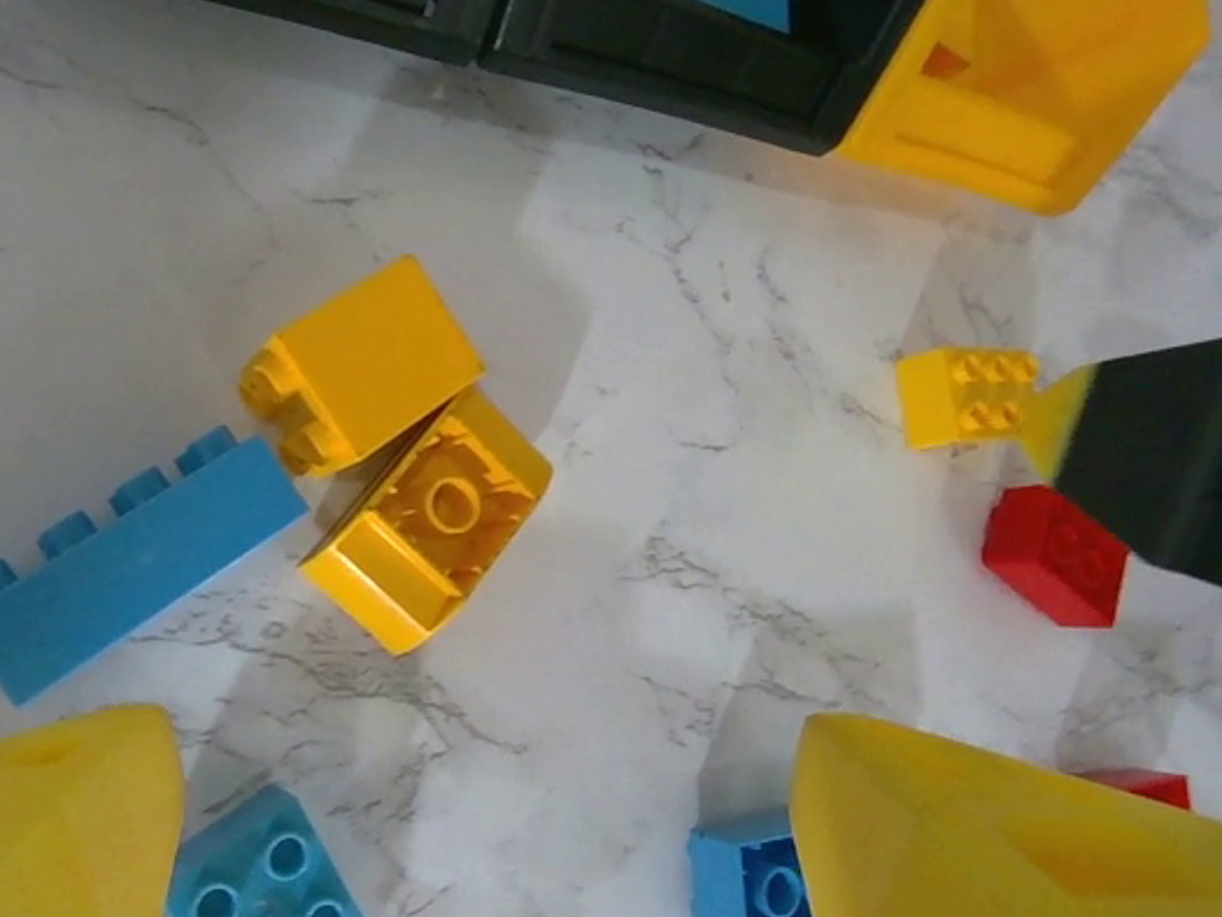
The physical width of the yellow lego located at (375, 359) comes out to 3.1 centimetres.
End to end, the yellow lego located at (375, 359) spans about 4.6 centimetres.
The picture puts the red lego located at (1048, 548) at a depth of 30.8 centimetres.
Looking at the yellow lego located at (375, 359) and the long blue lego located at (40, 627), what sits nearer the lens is the long blue lego.
